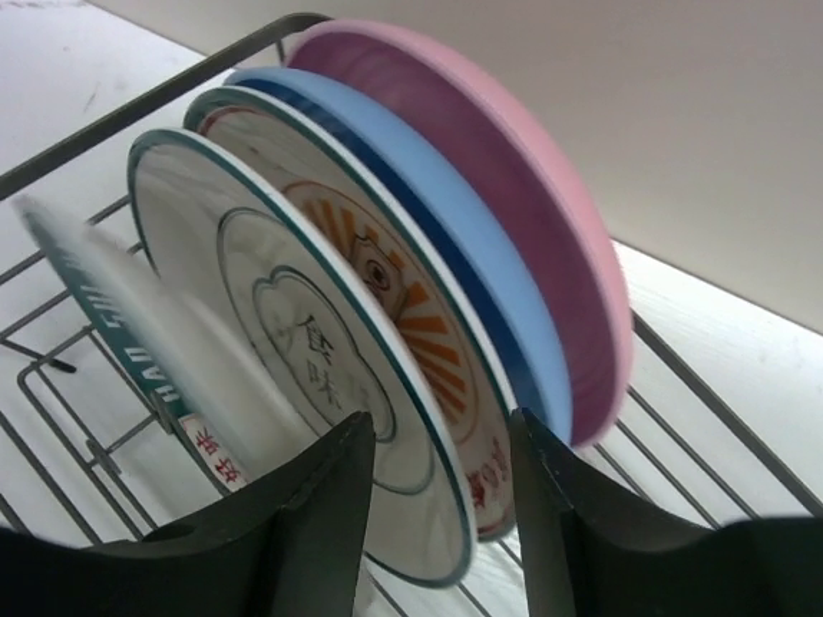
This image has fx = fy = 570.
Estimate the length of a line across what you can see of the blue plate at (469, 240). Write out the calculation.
Actual size ≈ 12.6 cm
Edges: (289, 69), (568, 377)
Size in the image = sqrt((568 - 289)^2 + (377 - 69)^2) = 416 px
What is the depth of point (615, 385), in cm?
18.9
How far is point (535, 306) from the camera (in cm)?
16.5
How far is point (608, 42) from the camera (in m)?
0.26
